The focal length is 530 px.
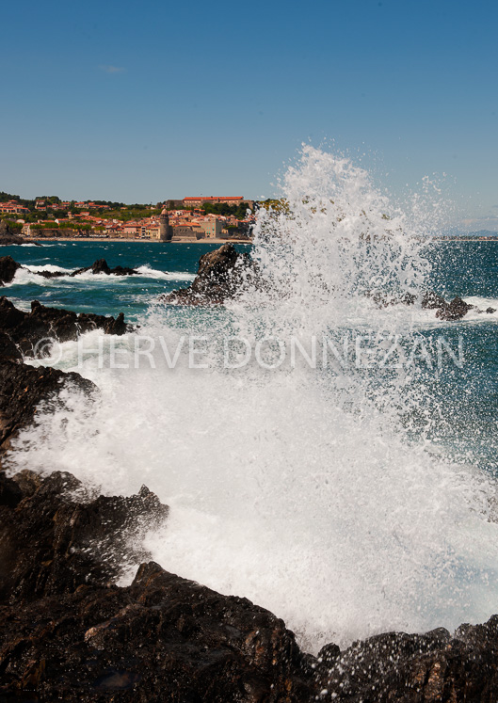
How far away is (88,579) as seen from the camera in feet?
17.6

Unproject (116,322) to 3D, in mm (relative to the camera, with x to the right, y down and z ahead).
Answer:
(-4151, -916, 16457)

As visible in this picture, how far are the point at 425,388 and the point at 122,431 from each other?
844cm

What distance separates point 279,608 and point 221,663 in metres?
1.39

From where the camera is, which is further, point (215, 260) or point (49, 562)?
point (215, 260)

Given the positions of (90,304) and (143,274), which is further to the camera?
(143,274)

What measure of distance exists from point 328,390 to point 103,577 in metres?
6.96

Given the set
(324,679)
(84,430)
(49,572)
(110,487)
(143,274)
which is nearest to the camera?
(324,679)

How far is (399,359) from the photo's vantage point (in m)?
17.1

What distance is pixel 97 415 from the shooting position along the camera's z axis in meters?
9.04

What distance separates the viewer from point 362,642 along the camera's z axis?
14.1 ft

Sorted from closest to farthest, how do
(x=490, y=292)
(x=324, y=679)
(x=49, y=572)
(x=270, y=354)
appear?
1. (x=324, y=679)
2. (x=49, y=572)
3. (x=270, y=354)
4. (x=490, y=292)

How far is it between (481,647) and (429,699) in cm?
73

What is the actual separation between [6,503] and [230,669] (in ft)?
13.3

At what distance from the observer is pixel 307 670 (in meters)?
4.00

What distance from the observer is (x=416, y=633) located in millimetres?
4398

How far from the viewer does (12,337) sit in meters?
14.9

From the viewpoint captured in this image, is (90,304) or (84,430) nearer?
(84,430)

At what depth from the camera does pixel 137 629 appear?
401 centimetres

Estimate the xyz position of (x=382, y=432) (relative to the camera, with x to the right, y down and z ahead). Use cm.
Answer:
(248, 150, 975)

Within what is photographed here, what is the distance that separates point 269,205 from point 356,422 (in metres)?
5.55

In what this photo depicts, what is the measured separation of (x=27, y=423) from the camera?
8.28m

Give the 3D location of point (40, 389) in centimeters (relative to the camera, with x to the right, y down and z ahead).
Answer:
(-353, 64, 894)
